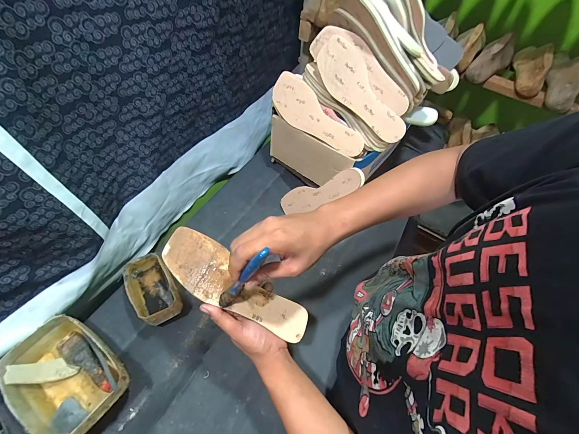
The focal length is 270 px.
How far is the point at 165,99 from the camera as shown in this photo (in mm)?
675

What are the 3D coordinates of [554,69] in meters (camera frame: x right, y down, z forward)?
(0.656, -0.367, 0.673)

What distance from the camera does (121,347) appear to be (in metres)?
0.514

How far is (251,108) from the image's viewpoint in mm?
983

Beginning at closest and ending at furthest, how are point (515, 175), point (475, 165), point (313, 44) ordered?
point (515, 175) → point (475, 165) → point (313, 44)

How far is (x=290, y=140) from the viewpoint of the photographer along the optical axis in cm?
65.9

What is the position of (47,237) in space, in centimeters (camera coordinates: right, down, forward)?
(-47.2, 4.0, 53.0)

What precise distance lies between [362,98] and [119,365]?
66.2 cm

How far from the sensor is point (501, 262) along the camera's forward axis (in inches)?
8.48

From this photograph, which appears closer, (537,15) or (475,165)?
(475,165)

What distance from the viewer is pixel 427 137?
0.896 meters

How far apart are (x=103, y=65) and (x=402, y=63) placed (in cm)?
57.8

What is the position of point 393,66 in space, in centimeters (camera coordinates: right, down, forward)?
(20.4, -29.6, 53.3)

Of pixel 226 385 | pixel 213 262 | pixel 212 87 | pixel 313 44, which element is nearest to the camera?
pixel 213 262

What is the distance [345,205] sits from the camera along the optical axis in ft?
1.229

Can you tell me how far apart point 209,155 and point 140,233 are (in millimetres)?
335

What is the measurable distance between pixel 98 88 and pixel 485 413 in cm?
72.6

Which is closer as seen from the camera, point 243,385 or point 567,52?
point 243,385

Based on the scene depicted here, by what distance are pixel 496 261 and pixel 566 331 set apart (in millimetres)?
66

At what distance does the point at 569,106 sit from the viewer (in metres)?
0.639

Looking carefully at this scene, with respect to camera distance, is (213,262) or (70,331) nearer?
(213,262)

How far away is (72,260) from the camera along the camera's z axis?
0.609 meters

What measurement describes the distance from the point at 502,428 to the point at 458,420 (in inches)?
1.22
